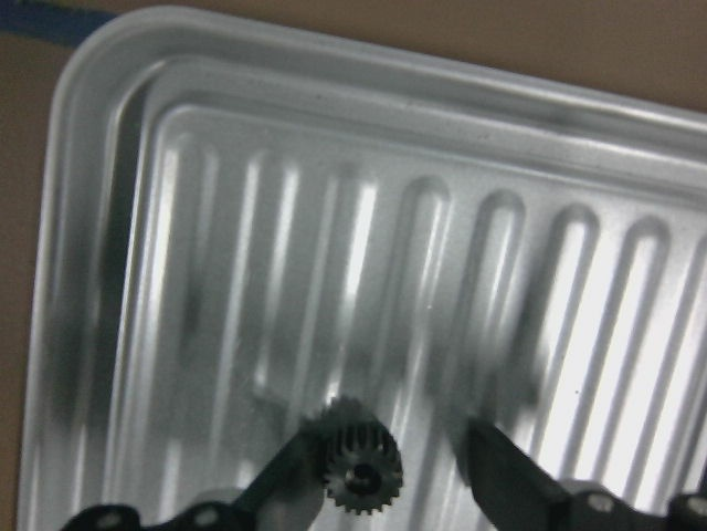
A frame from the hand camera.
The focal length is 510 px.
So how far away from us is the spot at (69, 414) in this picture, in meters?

About 0.135 m.

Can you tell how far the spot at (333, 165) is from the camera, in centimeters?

12.7 cm from the camera.

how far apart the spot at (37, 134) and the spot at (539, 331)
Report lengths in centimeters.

Close to 13.8 cm.

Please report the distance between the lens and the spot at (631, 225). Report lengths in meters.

About 0.133 m.

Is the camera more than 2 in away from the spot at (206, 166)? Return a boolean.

true

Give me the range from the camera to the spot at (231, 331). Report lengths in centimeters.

About 13.3 cm from the camera.

